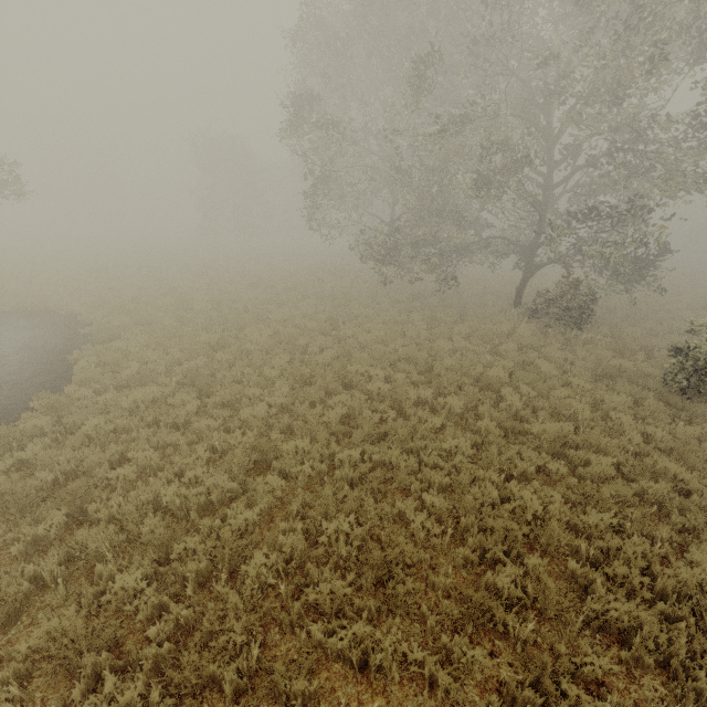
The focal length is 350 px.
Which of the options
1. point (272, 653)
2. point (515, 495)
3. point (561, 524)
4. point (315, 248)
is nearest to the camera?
point (272, 653)

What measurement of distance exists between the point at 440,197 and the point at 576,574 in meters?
18.7

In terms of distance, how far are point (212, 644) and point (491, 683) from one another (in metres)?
3.16

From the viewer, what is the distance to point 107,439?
7832mm

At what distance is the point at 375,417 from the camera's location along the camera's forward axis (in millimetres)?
8188

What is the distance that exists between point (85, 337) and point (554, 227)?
18397 mm

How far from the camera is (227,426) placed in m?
8.35

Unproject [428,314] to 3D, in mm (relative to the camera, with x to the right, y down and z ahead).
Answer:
(3609, -1898, 17109)

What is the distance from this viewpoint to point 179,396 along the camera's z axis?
8.42 m

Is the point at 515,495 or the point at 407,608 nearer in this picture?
the point at 407,608

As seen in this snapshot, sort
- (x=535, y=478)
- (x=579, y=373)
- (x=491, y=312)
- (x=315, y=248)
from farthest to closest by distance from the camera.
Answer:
1. (x=315, y=248)
2. (x=491, y=312)
3. (x=579, y=373)
4. (x=535, y=478)

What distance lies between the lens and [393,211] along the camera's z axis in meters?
22.2

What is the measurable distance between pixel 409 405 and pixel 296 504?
4078 millimetres

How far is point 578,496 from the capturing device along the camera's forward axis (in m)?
6.48

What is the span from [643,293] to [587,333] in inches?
543

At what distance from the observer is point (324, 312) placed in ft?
52.9

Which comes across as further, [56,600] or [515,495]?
[515,495]

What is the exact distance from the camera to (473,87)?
54.0ft

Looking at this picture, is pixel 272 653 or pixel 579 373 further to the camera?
pixel 579 373

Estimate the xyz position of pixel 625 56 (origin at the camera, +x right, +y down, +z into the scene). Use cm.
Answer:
(745, -812, 967)

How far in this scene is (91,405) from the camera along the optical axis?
8352mm

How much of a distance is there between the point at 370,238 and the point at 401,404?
13.4 m

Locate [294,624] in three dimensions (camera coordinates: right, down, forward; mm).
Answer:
(-736, 3377, 4402)
